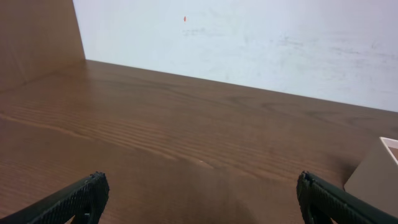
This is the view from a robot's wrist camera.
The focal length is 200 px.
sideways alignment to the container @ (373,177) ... 8.5 inches right
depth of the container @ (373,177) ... 9.8 inches
